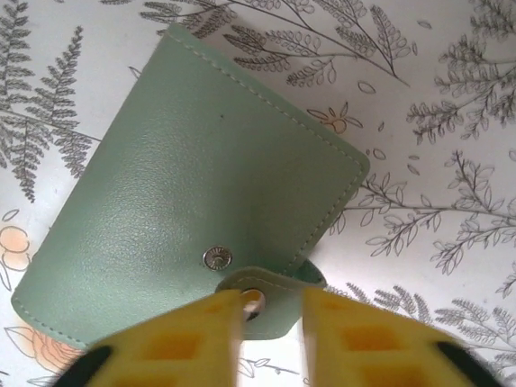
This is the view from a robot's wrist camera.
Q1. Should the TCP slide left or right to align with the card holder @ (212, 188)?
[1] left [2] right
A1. 1

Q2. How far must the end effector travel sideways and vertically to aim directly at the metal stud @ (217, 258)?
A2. Left 0.016m and up 0.002m.

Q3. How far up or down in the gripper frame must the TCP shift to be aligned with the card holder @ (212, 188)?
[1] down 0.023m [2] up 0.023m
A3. 2

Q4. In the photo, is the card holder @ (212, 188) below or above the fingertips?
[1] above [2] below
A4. 1

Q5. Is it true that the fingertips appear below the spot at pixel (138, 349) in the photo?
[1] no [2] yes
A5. 1

